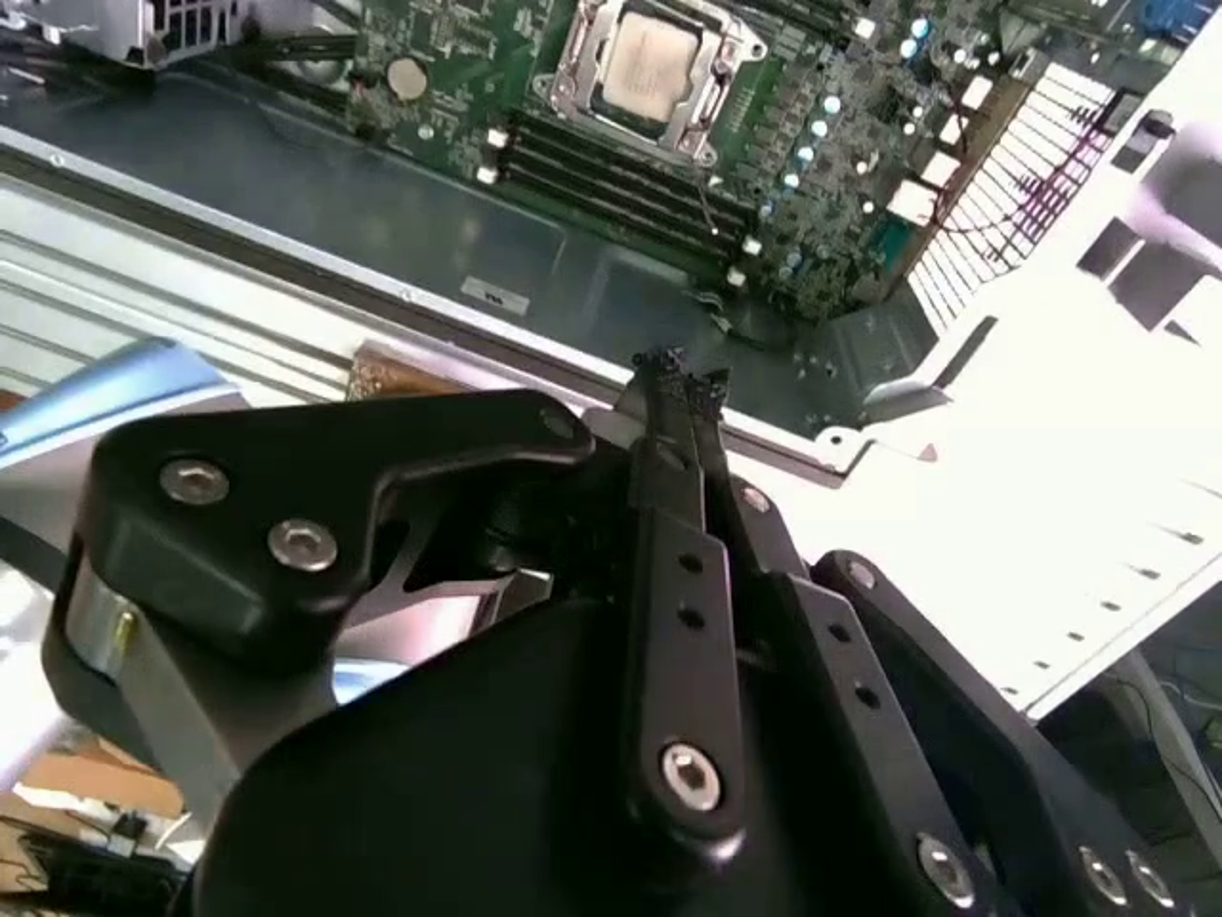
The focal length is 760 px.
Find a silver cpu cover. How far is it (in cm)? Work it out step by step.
Location: (646, 65)
Endpoints: (568, 35), (727, 96)
Apparent size = √((727 − 568)² + (96 − 35)²) = 170 px
Physical size ≈ 8.4 cm
Distance = focal length × physical size / apparent size = 760 × 8.4 / 170 = 37.6 cm
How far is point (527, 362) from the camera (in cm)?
31.4
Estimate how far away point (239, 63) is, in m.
0.399
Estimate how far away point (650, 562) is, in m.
0.088
